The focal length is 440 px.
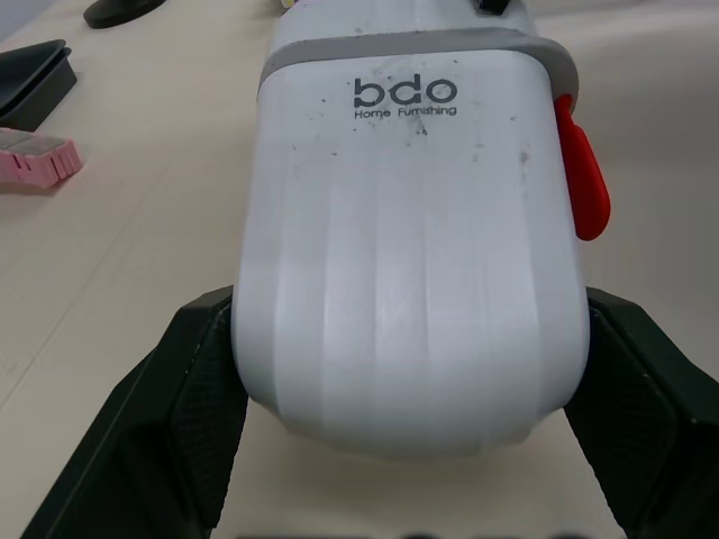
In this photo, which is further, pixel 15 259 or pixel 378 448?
pixel 15 259

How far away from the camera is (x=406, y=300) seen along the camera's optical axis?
68 mm

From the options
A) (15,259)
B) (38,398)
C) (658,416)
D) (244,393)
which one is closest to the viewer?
(658,416)

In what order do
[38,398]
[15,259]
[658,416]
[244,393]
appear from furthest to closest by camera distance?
[15,259] > [38,398] > [244,393] > [658,416]

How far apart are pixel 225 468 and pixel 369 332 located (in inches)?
1.37

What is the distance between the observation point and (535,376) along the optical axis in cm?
6.6

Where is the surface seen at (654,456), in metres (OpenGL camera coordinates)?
(0.042, -0.027, -0.062)

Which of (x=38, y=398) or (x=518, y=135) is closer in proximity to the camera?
(x=518, y=135)

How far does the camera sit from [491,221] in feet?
0.238

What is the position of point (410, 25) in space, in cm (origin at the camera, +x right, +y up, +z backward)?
(1.0, 5.1, -9.1)

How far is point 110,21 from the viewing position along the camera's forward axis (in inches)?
18.34

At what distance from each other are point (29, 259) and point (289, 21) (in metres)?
0.222

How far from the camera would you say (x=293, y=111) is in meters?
0.088

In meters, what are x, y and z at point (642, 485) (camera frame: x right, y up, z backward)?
(0.042, -0.032, -0.064)

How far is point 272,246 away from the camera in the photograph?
0.076 meters

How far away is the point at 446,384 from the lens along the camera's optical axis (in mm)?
64

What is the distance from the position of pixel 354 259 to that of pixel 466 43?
0.051 metres

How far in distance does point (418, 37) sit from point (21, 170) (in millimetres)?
281

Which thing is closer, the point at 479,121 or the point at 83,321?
the point at 479,121

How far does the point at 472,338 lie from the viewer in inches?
2.58

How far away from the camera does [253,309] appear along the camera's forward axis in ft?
0.237

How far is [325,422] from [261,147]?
0.177 ft
